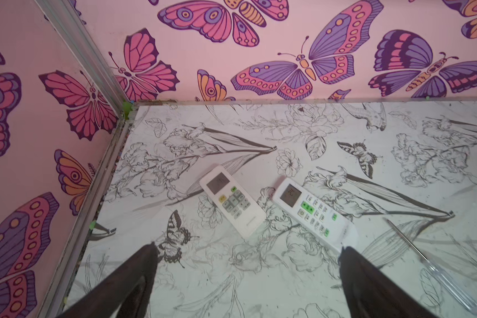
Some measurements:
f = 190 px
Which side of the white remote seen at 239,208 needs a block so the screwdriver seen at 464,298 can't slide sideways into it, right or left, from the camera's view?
right
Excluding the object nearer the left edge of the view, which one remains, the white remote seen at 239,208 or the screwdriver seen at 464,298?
the screwdriver
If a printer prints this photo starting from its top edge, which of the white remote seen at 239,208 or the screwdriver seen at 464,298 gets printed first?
the white remote
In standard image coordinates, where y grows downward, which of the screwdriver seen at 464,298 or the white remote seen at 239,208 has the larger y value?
the screwdriver
